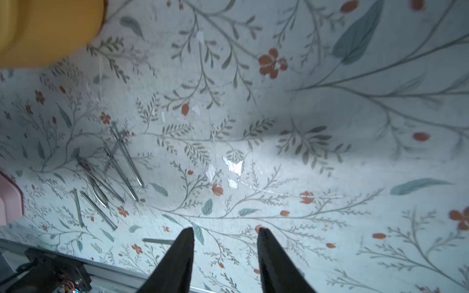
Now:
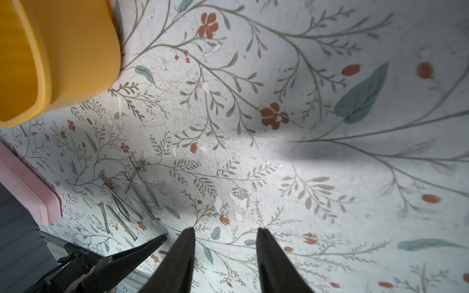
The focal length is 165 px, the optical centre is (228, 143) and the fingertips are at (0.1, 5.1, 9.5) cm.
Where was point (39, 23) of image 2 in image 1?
out of view
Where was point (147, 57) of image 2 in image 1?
[135, 5]
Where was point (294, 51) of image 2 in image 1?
out of view
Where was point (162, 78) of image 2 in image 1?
[151, 29]
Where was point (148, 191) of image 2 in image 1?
[132, 167]
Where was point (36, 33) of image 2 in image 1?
out of view
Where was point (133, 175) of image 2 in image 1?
[114, 150]
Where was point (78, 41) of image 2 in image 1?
out of view
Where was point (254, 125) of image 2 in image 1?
[252, 76]
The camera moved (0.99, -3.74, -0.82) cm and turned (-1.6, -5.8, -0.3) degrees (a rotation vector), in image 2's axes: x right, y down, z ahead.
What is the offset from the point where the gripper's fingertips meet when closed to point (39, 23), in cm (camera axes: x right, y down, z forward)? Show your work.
Match in image 1: out of view, so can't triangulate
Estimated depth ≈ 9.7 cm
Right of the camera ≈ -11.2 cm
Down from the camera ≈ -6.7 cm
Offset = (right, down, depth) - fingertips = (-11.2, -6.7, 9.7) - (0.1, 5.1, 9.5) = (-11.3, -11.8, 0.2) cm
Between the fingers? no
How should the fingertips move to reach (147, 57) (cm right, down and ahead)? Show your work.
Match in image 1: (135, 5)
Lens distortion: small
With the camera's turn undone = (135, 5) rotated by (1.6, 5.8, 0.3) degrees = (155, 4)
Shift in y = 4 - 57 = -53 px
Pixels from centre = 4 - 143 = -139 px
Depth = (focal length * move down - pixels from centre * move ahead) / shift = (165 * (-3.74) - (-139) * (-0.82)) / (-53) = (-617.1 - 113.98) / (-53) = -731.08 / (-53) = 13.8 cm
Right of the camera ≈ -6.8 cm
Down from the camera ≈ -6.7 cm
Offset = (right, down, depth) - fingertips = (-6.8, -6.7, 13.8) - (0.1, 5.1, 9.5) = (-6.9, -11.8, 4.3) cm
Between the fingers? no
